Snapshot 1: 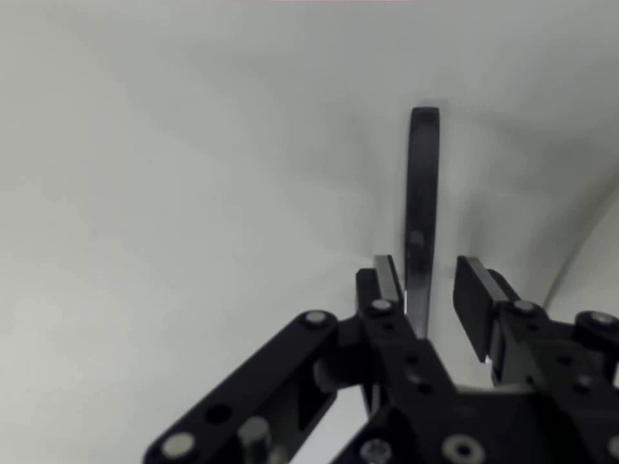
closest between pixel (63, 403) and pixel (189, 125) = pixel (189, 125)
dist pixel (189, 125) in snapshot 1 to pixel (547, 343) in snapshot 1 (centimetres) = 13.9
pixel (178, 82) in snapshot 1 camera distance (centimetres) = 16.5
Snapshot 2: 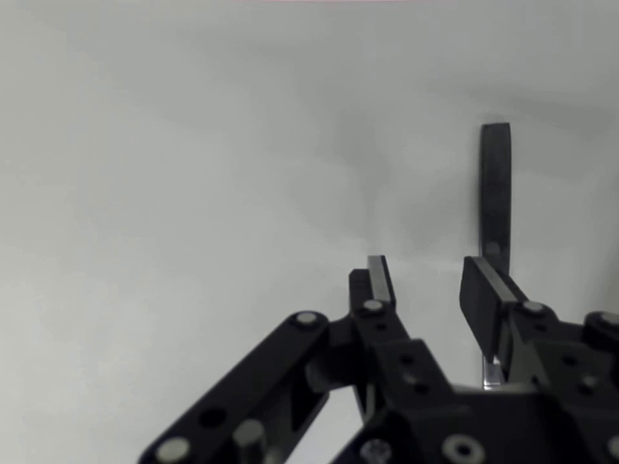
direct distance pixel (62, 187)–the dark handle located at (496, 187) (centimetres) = 17.4
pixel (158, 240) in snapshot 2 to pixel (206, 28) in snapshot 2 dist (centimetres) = 8.7
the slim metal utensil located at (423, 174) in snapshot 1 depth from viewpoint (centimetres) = 15.9
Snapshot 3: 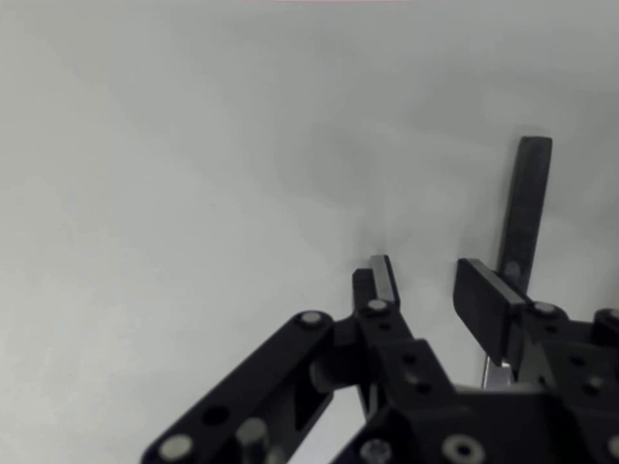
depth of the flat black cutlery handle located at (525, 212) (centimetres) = 15.2
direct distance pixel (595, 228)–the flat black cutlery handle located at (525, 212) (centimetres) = 2.8
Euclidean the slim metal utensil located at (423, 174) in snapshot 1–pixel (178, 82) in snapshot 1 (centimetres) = 9.6
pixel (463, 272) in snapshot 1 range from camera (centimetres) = 15.6
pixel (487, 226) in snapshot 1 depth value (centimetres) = 16.6
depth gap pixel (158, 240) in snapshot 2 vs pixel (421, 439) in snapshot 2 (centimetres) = 12.0
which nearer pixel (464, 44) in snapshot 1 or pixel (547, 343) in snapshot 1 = pixel (547, 343) in snapshot 1
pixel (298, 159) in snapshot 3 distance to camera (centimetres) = 16.0
